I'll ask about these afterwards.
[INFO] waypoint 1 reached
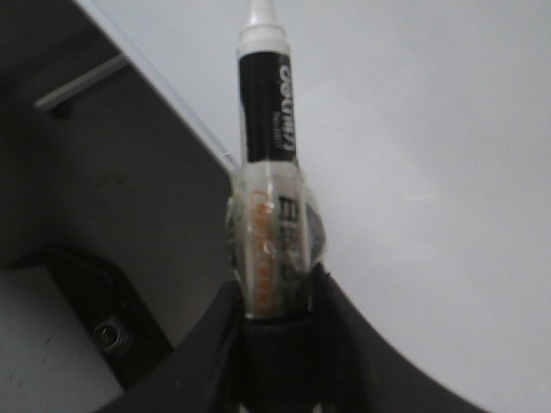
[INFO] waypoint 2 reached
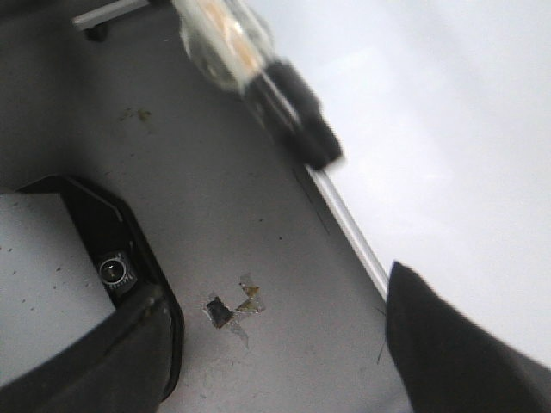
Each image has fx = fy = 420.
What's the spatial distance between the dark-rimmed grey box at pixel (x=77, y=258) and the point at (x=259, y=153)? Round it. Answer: 0.45 meters.
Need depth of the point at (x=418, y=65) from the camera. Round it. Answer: 0.30 meters.
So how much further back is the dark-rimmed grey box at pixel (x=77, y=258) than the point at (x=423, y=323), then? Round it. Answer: 0.62 meters.
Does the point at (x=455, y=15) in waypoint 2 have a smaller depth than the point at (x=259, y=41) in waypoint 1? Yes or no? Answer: No.
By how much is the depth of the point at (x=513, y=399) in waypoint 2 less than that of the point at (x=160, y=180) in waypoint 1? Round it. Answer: 0.92 meters.
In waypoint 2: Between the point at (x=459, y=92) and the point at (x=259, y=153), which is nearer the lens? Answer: The point at (x=459, y=92).
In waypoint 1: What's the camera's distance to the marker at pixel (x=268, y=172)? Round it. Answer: 0.11 meters.
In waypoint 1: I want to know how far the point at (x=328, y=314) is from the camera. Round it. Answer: 0.09 meters.
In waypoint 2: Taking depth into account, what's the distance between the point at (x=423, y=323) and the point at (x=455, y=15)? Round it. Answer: 0.25 meters.
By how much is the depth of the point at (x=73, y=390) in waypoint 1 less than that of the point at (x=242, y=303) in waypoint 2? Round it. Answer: 0.31 meters.
